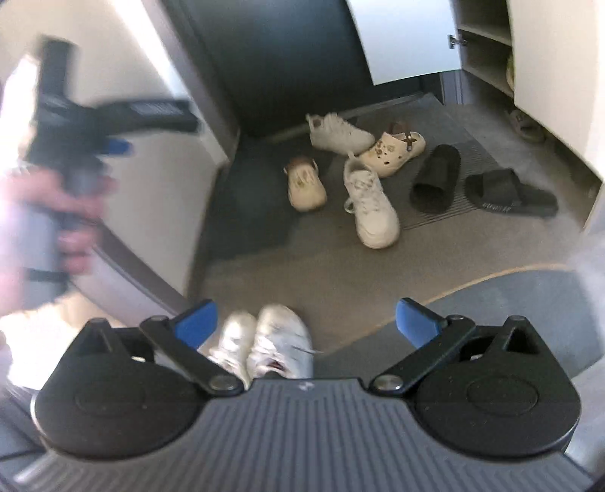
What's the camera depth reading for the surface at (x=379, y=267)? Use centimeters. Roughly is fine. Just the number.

65

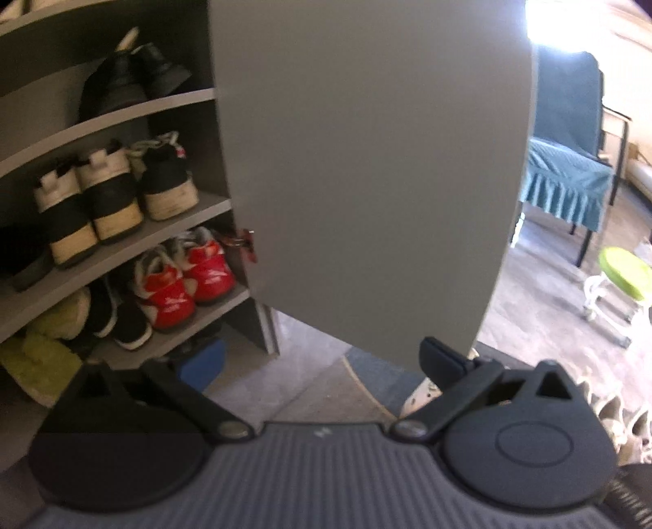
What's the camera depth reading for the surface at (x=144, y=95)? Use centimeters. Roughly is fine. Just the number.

31

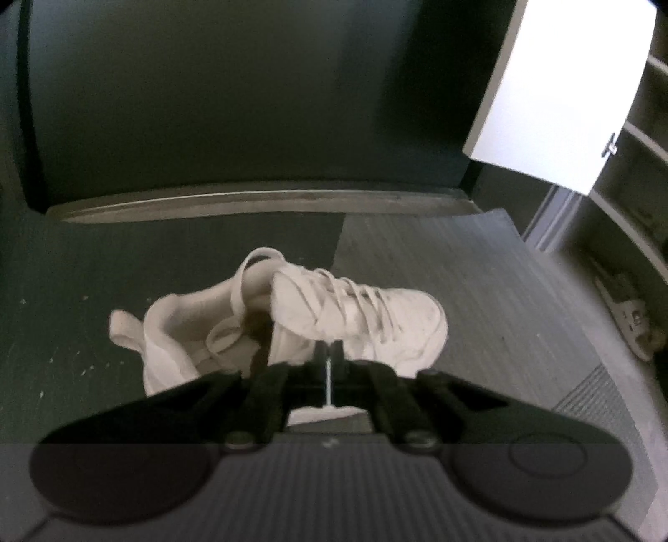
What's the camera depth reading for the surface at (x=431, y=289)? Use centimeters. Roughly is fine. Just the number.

39

